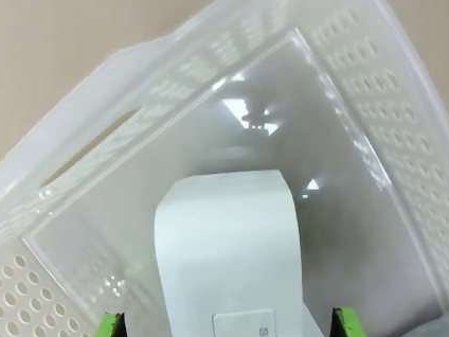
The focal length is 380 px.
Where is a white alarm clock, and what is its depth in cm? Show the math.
Pixel: (230, 289)
Endpoints: (168, 316), (303, 304)
Size in the image = sqrt((303 - 168)^2 + (316 - 304)^2) = 136 px
Real size: about 4.6 cm
Depth = focal length * real size / size in the image = 380 * 4.6 / 136 = 12.9 cm
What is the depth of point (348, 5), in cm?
10.0
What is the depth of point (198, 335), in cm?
12.9
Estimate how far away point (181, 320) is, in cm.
12.8
